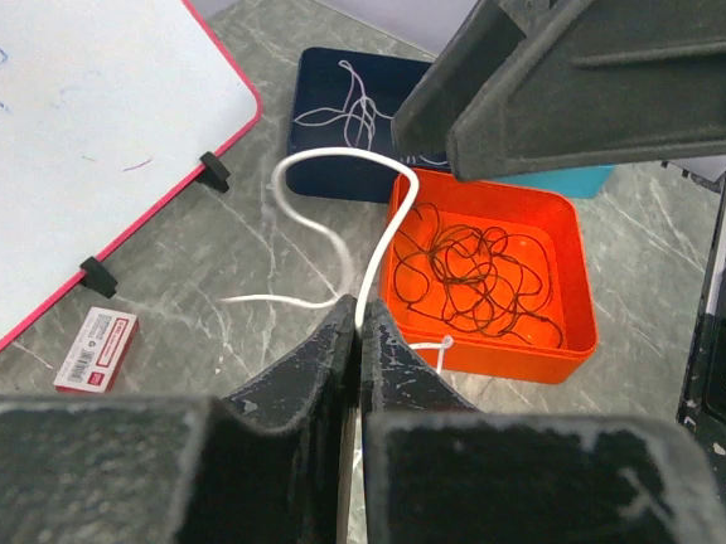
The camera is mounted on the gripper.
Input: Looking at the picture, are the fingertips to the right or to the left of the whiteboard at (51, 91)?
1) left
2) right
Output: 2) right
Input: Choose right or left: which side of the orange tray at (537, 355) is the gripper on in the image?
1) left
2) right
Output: 1) left
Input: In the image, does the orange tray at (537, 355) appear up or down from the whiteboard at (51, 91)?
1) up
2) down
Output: 2) down
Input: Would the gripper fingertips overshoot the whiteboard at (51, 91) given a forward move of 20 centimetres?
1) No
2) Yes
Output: 1) No
